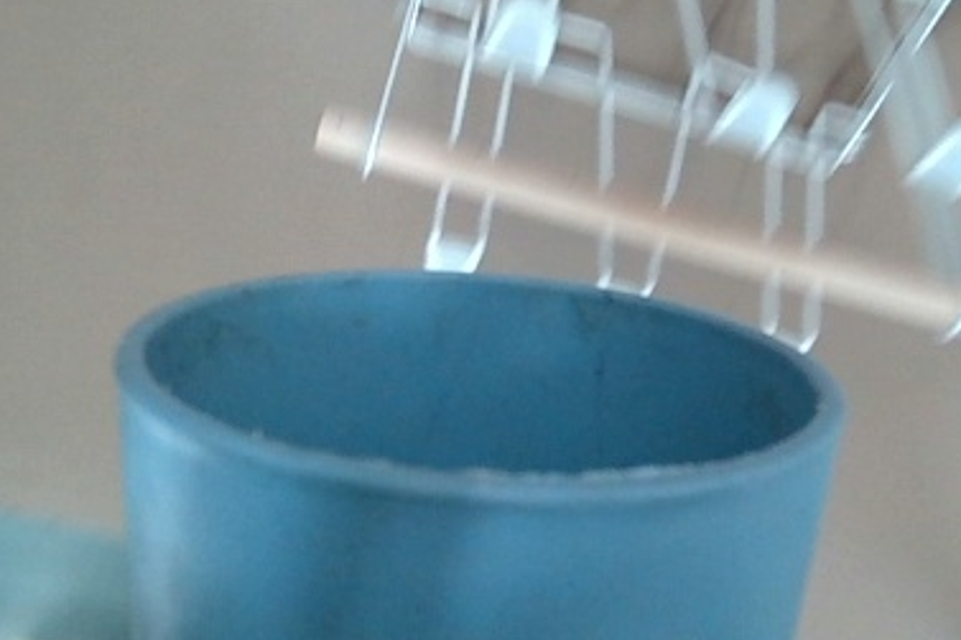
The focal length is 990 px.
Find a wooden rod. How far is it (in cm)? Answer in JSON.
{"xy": [852, 281], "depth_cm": 34.3}
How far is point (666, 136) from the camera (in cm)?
52.2
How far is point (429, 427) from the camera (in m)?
0.143
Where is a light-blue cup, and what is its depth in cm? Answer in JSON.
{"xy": [472, 536], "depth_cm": 7.7}
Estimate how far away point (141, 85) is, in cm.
52.5
